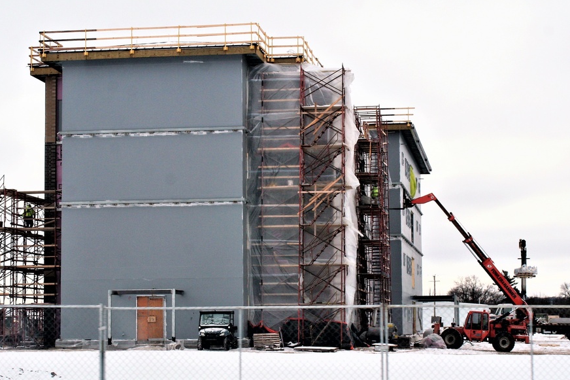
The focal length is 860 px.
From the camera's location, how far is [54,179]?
5054 centimetres

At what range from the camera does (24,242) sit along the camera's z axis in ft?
167

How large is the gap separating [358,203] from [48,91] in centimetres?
1935

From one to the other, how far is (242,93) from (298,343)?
13023 millimetres

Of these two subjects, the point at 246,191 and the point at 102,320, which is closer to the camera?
the point at 102,320

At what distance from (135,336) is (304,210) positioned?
10.7m

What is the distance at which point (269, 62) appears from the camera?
4649cm

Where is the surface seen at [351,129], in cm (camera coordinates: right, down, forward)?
(347, -314, 4517)

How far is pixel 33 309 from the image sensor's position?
48.4 metres

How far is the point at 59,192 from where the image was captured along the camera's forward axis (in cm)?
4957

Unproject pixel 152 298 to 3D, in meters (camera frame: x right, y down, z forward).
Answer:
(-6.69, 5.49, 43.61)

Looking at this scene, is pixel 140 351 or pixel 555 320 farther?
pixel 555 320

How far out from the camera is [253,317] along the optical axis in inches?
1727

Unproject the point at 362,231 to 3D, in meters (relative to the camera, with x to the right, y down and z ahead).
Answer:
(4.71, 2.54, 52.57)

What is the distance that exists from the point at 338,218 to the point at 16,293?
63.8 feet

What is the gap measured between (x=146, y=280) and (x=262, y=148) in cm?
901

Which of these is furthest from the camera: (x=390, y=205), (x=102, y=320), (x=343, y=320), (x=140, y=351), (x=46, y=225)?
(x=390, y=205)

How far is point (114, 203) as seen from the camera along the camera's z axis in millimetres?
44576

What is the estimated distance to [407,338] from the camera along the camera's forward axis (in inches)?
1767

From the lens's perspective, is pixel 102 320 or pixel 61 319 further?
pixel 61 319

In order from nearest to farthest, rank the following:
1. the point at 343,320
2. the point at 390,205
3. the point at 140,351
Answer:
the point at 140,351 < the point at 343,320 < the point at 390,205

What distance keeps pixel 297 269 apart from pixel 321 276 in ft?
4.20

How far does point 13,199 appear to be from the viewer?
50543 millimetres
